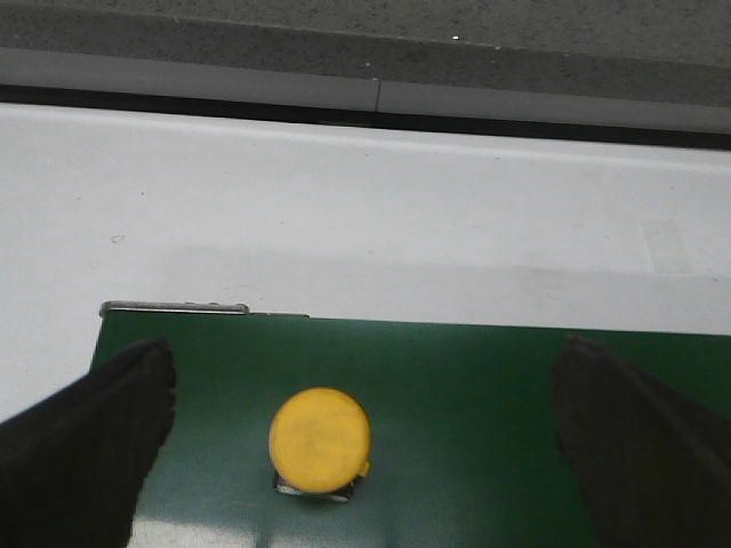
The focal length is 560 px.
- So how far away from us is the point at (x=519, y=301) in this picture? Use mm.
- roughly 396 mm
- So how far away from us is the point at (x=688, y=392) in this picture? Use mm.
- roughly 302 mm
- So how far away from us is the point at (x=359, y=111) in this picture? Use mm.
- roughly 461 mm
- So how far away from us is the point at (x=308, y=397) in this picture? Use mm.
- roughly 220 mm
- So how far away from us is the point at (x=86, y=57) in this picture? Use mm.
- roughly 410 mm
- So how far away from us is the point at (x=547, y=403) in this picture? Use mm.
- roughly 294 mm
